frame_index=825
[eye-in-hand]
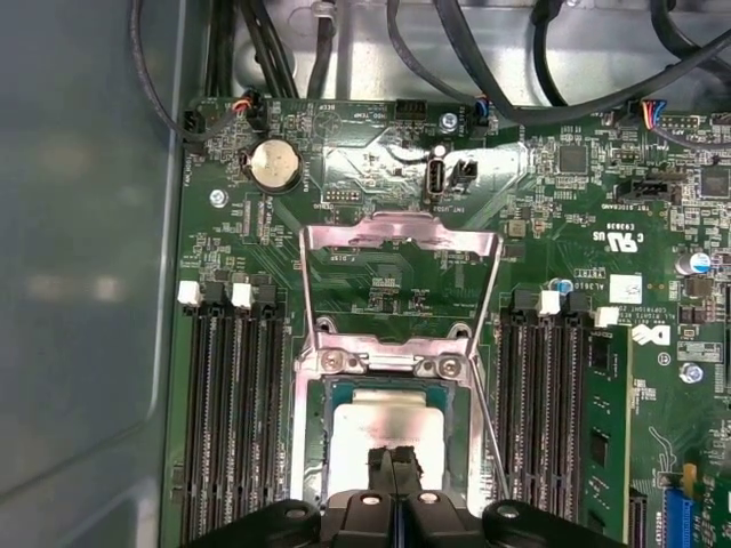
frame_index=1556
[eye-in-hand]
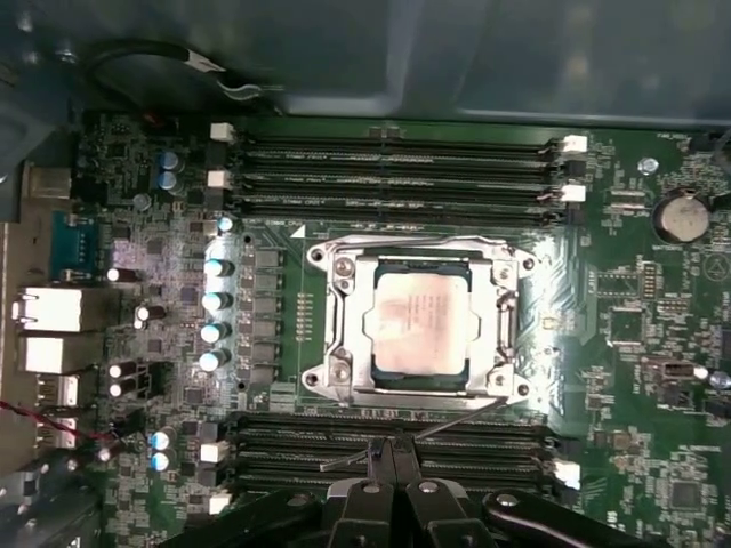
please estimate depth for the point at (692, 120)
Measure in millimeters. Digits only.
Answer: 195
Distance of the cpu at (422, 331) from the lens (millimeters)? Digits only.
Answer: 194
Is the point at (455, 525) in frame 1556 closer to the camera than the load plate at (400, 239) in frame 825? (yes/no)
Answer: yes
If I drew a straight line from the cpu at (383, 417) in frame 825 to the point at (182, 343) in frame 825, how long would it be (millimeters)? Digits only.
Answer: 87
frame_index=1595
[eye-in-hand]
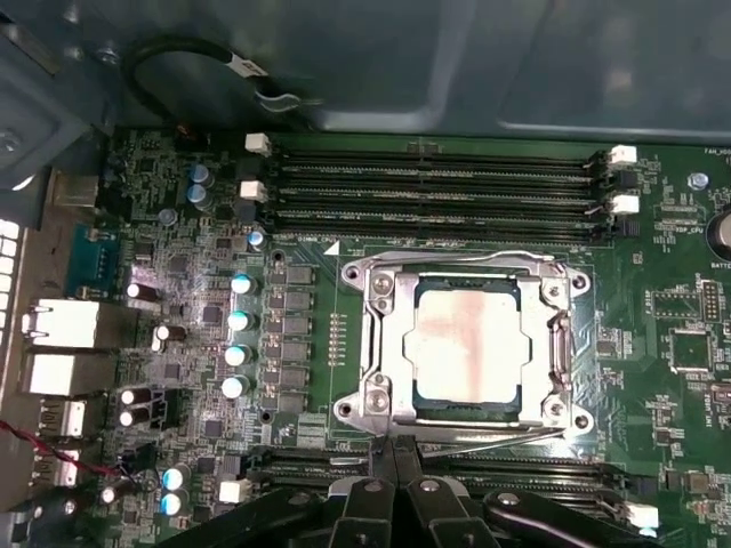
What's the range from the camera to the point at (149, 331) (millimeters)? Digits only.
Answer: 189
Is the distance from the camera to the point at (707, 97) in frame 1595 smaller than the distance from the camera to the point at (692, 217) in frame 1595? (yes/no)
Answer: yes
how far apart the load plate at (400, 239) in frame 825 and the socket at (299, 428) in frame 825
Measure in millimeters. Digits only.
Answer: 86
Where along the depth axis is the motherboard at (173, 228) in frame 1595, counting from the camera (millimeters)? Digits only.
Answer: 196
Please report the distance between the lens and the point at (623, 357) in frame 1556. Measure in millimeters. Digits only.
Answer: 201
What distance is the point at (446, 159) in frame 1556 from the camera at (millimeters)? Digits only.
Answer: 202
